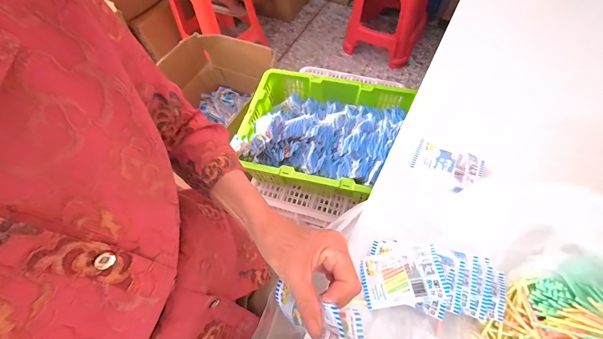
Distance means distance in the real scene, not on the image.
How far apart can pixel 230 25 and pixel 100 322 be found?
5.778 feet

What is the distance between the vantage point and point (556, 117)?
133.5cm

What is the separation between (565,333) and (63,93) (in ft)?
1.727

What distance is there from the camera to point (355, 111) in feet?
2.770

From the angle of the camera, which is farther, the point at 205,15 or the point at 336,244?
the point at 205,15

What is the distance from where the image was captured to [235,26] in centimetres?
165.8

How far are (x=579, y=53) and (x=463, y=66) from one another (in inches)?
29.60

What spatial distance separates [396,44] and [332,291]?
1423 mm

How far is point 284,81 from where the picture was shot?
0.872 metres

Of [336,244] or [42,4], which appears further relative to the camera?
[336,244]

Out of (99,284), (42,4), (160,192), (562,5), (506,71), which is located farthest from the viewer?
(506,71)

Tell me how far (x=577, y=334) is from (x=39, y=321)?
504mm

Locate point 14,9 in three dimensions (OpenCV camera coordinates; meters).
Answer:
(-0.167, -0.093, 0.160)

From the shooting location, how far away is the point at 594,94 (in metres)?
1.148

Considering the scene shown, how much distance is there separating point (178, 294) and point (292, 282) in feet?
0.482

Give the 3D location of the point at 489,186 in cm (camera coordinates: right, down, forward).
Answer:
(28.3, 2.6, 41.5)

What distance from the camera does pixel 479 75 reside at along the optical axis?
69.78 inches

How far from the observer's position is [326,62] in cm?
150.5

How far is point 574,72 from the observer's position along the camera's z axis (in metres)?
1.201

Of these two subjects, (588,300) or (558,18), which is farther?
(558,18)

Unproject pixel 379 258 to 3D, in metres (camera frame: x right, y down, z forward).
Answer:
(0.106, 0.122, 0.376)

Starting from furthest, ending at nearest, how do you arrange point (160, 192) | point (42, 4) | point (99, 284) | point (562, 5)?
point (562, 5) > point (160, 192) > point (99, 284) > point (42, 4)

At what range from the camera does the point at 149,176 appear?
24.8cm
